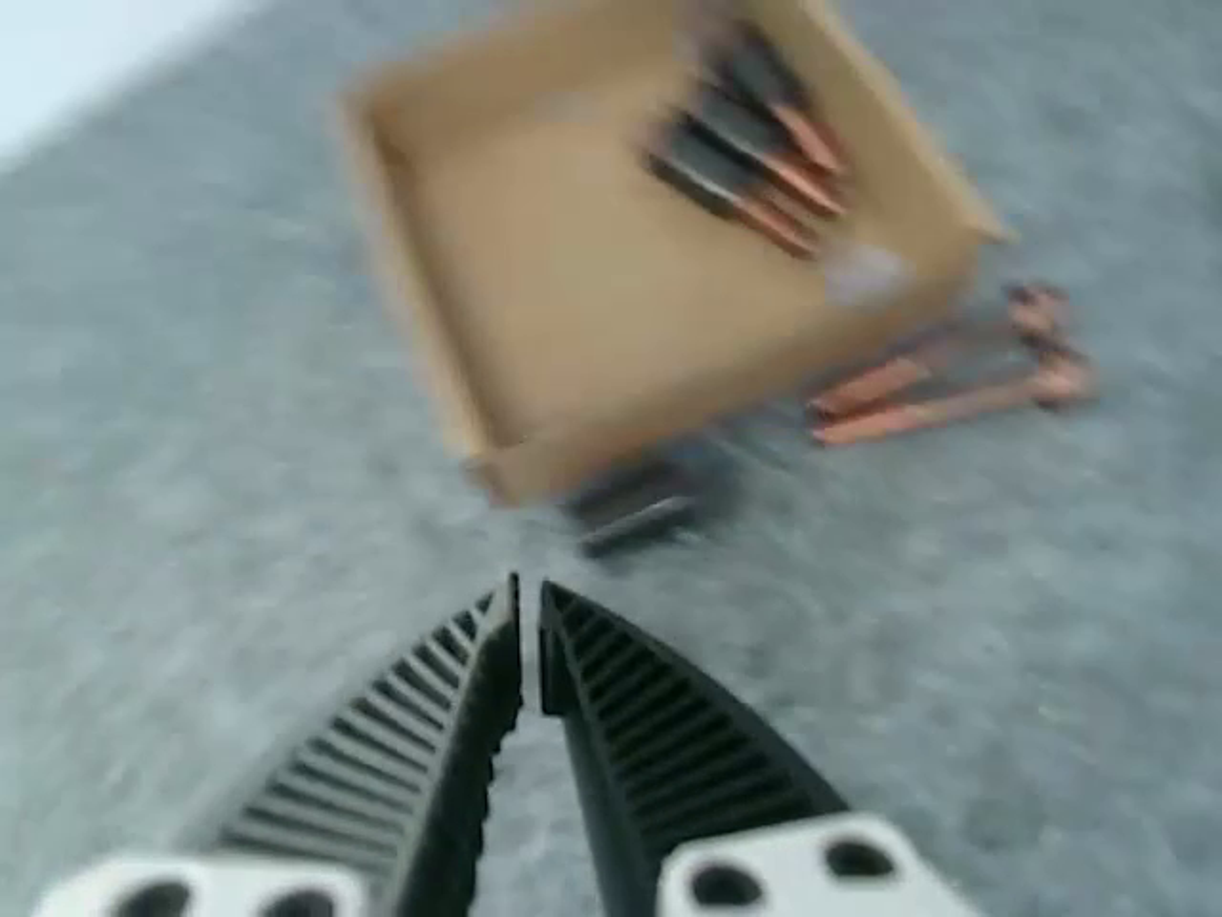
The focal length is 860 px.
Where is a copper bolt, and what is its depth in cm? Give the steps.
Location: (1062, 381)
Edge pixels: (817, 439), (1091, 370)
Size in pixels = sqrt((1091 - 817)**2 + (439 - 370)**2) = 283 px
Actual size ~ 8.6 cm
Distance = focal length * actual size / size in pixels = 860 * 8.6 / 283 = 26.1 cm
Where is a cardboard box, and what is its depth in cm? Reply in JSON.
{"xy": [587, 316], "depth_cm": 32.6}
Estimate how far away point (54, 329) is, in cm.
37.6
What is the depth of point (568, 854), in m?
0.247
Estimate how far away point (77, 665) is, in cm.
31.3
